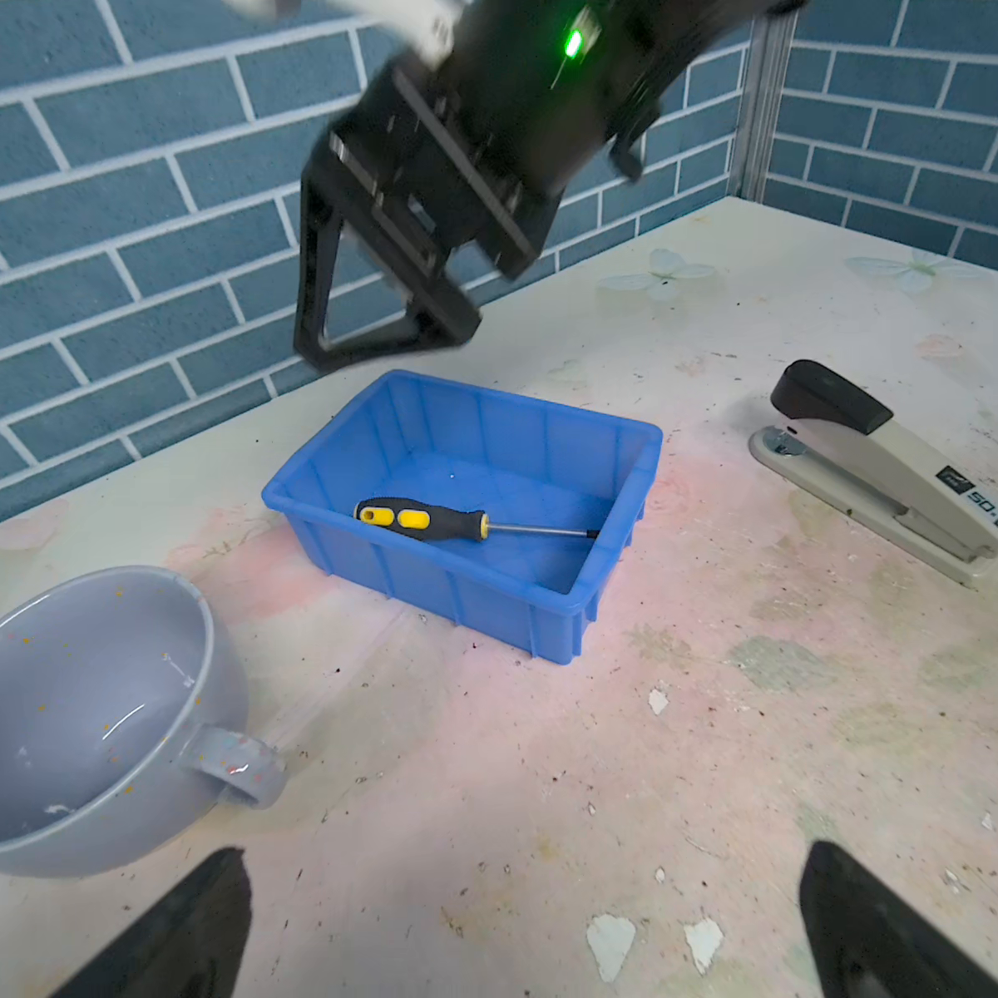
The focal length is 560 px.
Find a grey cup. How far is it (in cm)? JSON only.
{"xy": [71, 743], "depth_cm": 27.5}
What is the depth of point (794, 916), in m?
0.215
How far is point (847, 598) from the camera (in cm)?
30.5
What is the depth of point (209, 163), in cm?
41.0
